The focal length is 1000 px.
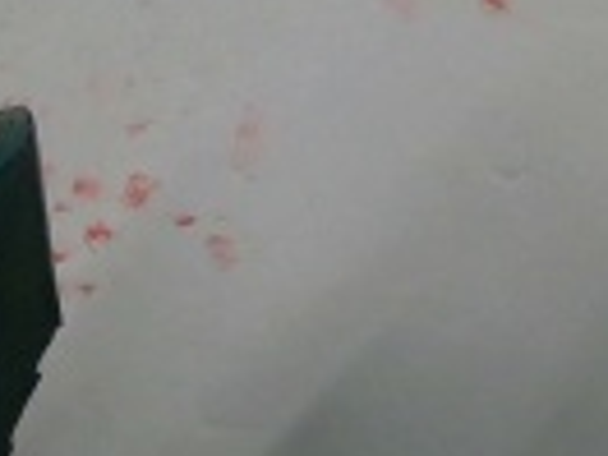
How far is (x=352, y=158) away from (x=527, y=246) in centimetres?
2.8

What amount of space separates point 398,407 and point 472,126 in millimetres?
42

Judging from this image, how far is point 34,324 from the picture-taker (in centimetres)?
10.4

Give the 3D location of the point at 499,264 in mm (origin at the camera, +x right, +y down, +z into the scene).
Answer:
(26, 5, 129)

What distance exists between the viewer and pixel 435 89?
0.144 metres

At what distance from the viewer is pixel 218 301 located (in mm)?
135

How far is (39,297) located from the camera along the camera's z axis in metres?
0.105

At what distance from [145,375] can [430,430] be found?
0.038 meters

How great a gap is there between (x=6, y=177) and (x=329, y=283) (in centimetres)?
4.9

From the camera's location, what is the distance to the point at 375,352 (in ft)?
0.417

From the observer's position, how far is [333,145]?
0.143 metres

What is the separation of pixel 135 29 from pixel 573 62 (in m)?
0.069

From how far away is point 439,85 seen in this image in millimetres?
144

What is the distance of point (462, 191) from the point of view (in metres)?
0.135

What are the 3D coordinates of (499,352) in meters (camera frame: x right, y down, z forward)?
(0.025, 0.016, 0.124)

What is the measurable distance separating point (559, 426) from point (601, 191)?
1.28 inches

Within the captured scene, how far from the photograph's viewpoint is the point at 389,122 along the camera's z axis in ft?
0.469

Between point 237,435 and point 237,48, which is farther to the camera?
point 237,48

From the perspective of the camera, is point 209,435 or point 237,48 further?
point 237,48

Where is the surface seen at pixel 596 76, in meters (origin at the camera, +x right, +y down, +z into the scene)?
(0.041, -0.021, 0.139)
